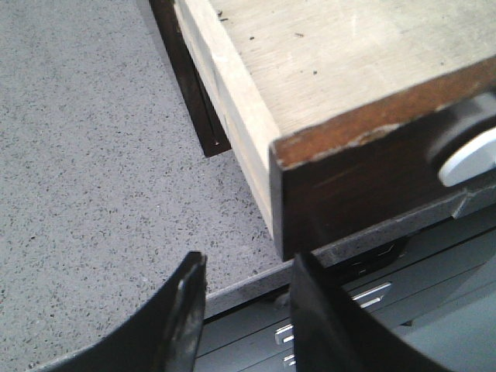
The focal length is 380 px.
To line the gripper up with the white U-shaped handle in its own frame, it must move thirty-five millimetres up.
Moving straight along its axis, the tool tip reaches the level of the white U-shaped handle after nine millimetres.
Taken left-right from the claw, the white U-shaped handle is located sixty-seven millimetres to the right.
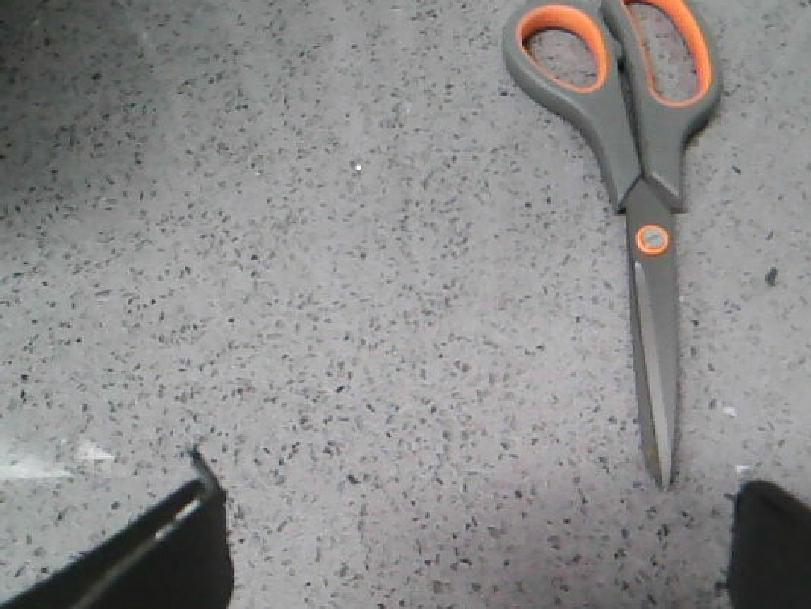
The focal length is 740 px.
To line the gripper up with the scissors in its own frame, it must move forty-one millimetres up.
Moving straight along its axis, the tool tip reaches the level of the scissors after one hundred seventy millimetres.
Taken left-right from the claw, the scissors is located fifty-four millimetres to the right.
